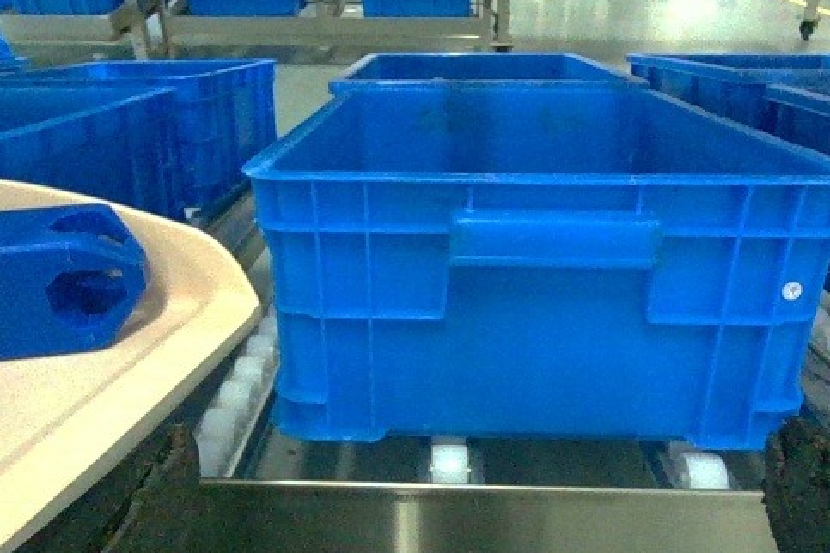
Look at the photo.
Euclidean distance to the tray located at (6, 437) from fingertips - 18.4cm
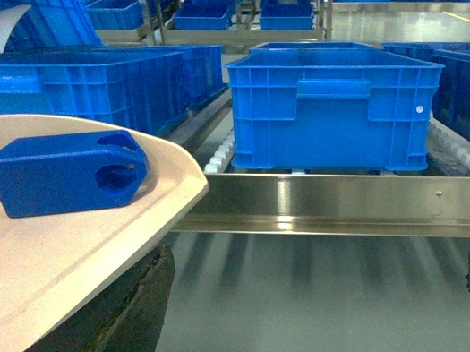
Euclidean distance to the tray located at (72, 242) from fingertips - 20.6cm
